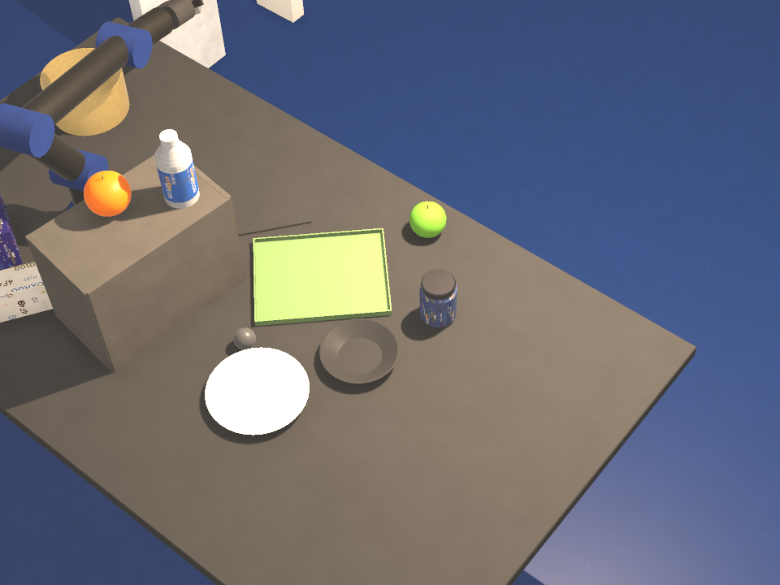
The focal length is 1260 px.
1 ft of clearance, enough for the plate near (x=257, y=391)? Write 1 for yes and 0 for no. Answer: 1
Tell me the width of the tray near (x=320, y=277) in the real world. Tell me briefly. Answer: Width-wise, the tray near (x=320, y=277) comes in at 0.8 ft.
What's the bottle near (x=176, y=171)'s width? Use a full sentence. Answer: To fit around the bottle near (x=176, y=171), the fingers should spread 0.2 ft.
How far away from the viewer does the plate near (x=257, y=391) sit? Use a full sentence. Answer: The plate near (x=257, y=391) appears at a camera distance of 7.3 ft.
